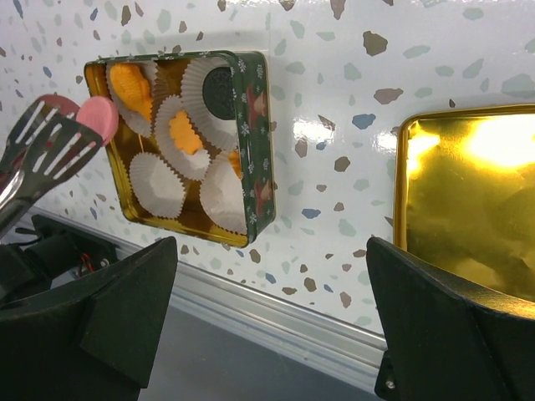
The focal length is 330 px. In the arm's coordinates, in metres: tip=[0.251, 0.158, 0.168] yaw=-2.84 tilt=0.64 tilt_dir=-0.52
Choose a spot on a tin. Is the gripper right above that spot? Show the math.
Tin: pixel (255, 142)
Where the gripper would land: (358, 157)
Offset right in the image ≈ -0.081 m
Offset up in the image ≈ 0.012 m
Image right, in the arm's axes = (cos(yaw), sin(yaw)) = (cos(-2.84), sin(-2.84)) = (-0.955, -0.297)
Image up, in the arm's axes = (-sin(yaw), cos(yaw)) = (0.297, -0.955)
Move = offset right × image right + offset up × image up = -0.081 × (-0.955, -0.297) + 0.012 × (0.297, -0.955) = (0.081, 0.013) m
Target = tip + move = (0.251, 0.158) + (0.081, 0.013) = (0.332, 0.171) m
Distance to move = √(0.081² + 0.013²) = 0.082 m
Lined up (within 0.02 m)? 0.082 ≥ 0.02, so no
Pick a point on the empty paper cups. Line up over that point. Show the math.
Empty paper cups: pixel (155, 185)
Where the gripper would land: (358, 157)
Offset right in the image ≈ -0.219 m
Offset up in the image ≈ -0.055 m
Image right, in the arm's axes = (cos(yaw), sin(yaw)) = (cos(-2.84), sin(-2.84)) = (-0.955, -0.297)
Image up, in the arm's axes = (-sin(yaw), cos(yaw)) = (0.297, -0.955)
Move = offset right × image right + offset up × image up = -0.219 × (-0.955, -0.297) + (-0.055) × (0.297, -0.955) = (0.193, 0.118) m
Target = tip + move = (0.251, 0.158) + (0.193, 0.118) = (0.444, 0.276) m
Distance to move = √(0.193² + 0.118²) = 0.226 m
Lined up to begin with (within 0.02 m)? 0.226 ≥ 0.02, so no
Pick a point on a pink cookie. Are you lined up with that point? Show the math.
Pink cookie: pixel (98, 117)
Where the gripper would land: (358, 157)
Offset right in the image ≈ -0.212 m
Offset up in the image ≈ 0.030 m
Image right, in the arm's axes = (cos(yaw), sin(yaw)) = (cos(-2.84), sin(-2.84)) = (-0.955, -0.297)
Image up, in the arm's axes = (-sin(yaw), cos(yaw)) = (0.297, -0.955)
Move = offset right × image right + offset up × image up = -0.212 × (-0.955, -0.297) + 0.030 × (0.297, -0.955) = (0.211, 0.034) m
Target = tip + move = (0.251, 0.158) + (0.211, 0.034) = (0.462, 0.192) m
Distance to move = √(0.211² + 0.034²) = 0.214 m
Lined up (within 0.02 m)? 0.214 ≥ 0.02, so no
